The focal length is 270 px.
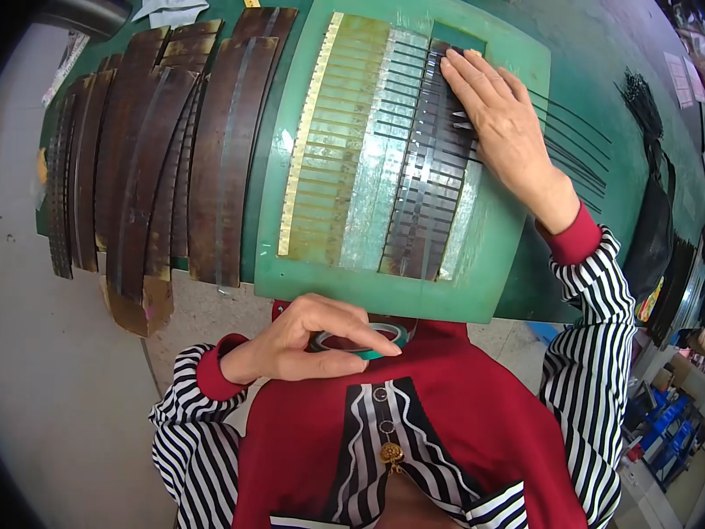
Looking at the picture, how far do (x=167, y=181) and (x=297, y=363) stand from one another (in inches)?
8.64

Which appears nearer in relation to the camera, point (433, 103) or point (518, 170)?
point (518, 170)

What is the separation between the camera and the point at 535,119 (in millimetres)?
189

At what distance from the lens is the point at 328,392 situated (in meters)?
0.206

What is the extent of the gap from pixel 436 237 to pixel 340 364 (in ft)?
0.577

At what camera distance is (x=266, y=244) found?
0.264 m

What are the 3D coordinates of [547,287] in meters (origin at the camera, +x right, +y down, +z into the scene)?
(0.275, 0.032, 0.312)

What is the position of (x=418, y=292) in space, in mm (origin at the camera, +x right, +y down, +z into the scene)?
(75, 32, 301)

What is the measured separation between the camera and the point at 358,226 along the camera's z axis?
10.69 inches

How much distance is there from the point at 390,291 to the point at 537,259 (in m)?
0.204

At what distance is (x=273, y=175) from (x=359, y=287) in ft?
0.484

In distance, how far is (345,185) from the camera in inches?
9.91

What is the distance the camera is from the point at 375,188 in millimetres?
260

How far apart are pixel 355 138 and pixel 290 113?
0.225ft

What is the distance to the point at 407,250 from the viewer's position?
28.1cm

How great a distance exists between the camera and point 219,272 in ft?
0.880

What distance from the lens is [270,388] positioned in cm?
22.7

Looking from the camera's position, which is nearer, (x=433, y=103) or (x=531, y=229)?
(x=433, y=103)

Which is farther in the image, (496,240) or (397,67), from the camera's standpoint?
(496,240)

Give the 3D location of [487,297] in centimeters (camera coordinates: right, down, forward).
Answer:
(17.1, 4.2, 31.1)

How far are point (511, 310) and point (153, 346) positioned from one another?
1.529 meters
